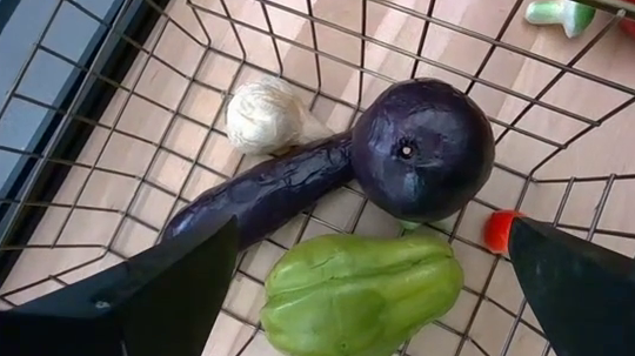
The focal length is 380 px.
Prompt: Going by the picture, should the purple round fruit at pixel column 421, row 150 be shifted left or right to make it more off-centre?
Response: right

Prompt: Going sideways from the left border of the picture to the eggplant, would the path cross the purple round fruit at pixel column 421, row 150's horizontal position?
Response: no

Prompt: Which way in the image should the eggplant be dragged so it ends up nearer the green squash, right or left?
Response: right

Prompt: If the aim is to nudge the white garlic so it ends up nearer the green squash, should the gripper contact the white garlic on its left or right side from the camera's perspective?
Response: left

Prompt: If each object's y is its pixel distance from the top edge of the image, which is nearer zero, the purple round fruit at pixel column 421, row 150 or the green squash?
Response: the purple round fruit

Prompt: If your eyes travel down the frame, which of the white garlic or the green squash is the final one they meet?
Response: the green squash

